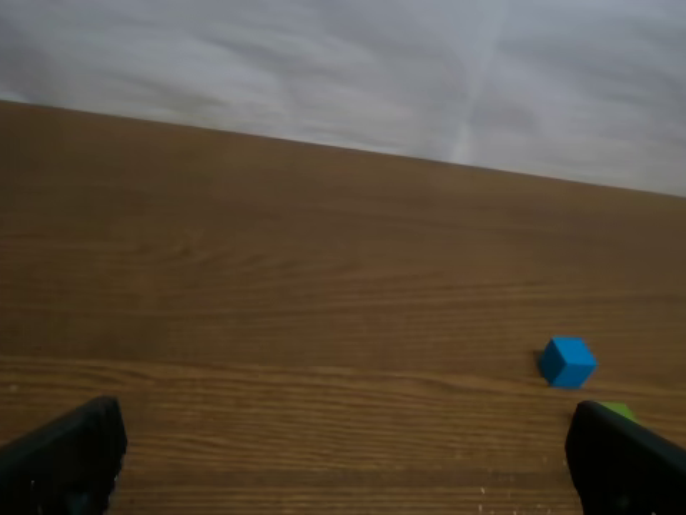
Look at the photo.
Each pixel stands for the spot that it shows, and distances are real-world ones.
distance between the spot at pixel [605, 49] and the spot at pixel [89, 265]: 64.4 cm.
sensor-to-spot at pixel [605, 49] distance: 59.2 cm.
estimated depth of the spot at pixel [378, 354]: 34.4 cm.
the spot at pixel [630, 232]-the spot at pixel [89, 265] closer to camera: The spot at pixel [89, 265].
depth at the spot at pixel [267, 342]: 33.3 cm.
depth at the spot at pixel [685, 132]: 67.8 cm.
